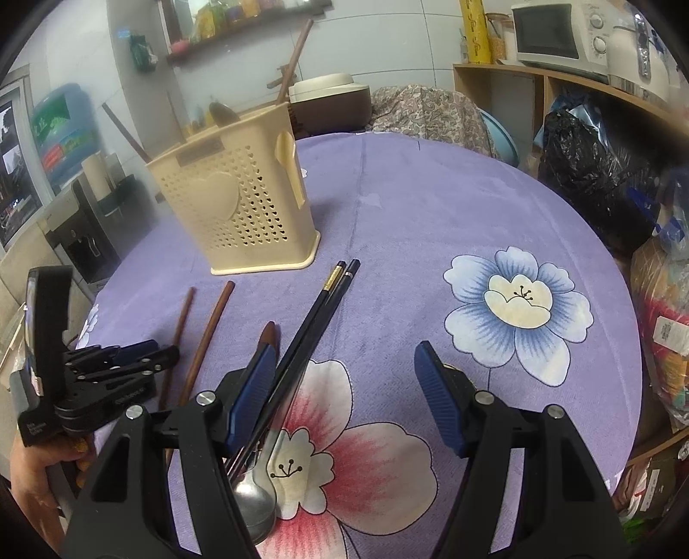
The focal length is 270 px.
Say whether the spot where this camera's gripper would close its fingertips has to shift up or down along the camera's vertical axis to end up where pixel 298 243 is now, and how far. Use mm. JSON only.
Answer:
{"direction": "up", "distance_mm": 70}

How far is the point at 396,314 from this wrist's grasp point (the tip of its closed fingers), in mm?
84

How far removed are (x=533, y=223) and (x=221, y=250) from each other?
354mm

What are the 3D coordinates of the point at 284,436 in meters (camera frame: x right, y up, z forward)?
(-0.039, -0.105, 0.148)

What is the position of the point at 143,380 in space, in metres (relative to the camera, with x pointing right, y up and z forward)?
(-0.133, -0.068, 0.127)

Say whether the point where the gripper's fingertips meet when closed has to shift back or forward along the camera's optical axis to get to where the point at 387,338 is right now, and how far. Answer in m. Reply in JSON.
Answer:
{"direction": "forward", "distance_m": 0.060}

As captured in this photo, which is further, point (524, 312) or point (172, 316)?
point (172, 316)

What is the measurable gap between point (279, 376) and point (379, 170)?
344 mm

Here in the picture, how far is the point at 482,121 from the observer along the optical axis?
2.160 feet

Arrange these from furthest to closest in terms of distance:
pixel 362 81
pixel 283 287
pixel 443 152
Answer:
pixel 362 81, pixel 443 152, pixel 283 287

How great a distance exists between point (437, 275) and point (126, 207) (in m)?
1.125

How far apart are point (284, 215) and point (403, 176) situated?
223 millimetres

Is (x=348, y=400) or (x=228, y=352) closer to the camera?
(x=348, y=400)

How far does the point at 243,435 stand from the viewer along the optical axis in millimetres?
70

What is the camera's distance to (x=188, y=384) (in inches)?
7.26

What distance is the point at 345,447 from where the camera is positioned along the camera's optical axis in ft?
0.452

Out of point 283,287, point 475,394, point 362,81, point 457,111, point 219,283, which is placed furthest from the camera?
point 362,81

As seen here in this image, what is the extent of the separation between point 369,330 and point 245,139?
0.574 ft

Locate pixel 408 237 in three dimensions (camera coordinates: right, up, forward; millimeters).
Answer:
(66, 42, 266)

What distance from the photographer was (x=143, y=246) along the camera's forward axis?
41.5cm

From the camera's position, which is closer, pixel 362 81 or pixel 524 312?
pixel 524 312

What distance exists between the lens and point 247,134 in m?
0.167

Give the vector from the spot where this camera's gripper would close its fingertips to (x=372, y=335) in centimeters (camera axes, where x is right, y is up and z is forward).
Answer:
(2.0, -0.7, 6.6)

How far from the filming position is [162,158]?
0.180 metres

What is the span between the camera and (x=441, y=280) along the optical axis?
0.217 metres

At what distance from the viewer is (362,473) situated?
0.123 metres

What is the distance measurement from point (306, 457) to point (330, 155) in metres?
0.504
